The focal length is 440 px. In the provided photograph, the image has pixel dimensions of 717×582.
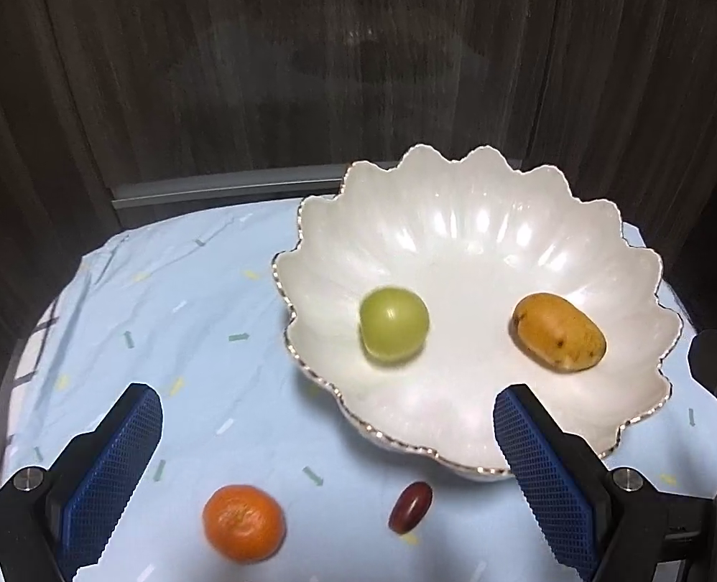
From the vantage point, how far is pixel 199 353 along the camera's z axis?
1.004ft

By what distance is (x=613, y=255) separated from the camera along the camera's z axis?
12.48 inches

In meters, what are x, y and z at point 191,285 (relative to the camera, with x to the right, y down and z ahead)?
(-0.138, -0.003, 0.348)

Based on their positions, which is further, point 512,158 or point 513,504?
point 512,158

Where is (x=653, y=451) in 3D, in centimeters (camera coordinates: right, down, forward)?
(21.3, 11.7, 25.1)

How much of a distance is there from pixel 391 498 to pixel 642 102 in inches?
24.24

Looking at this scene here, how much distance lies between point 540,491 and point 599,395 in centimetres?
22.6

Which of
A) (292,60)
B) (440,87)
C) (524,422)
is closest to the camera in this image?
(524,422)

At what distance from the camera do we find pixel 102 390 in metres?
0.277

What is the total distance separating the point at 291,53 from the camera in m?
0.430

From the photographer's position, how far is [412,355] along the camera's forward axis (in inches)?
12.10

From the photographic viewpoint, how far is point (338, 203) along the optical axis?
1.105 feet

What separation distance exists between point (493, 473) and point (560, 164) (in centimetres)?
53.0

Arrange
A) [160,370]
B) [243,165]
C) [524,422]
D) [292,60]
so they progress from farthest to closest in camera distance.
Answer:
[243,165]
[292,60]
[160,370]
[524,422]

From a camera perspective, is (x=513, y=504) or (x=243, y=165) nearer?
(x=513, y=504)

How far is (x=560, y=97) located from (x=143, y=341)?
0.556 metres

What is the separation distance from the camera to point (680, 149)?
57.0 centimetres

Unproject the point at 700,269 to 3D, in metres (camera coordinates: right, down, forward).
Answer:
(0.650, -0.029, 0.651)

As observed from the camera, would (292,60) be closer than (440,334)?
No

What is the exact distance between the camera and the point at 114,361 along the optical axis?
295 millimetres

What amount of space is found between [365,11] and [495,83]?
18.4cm

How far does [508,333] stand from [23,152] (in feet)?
2.033

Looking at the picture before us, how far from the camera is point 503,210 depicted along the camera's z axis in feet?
1.218
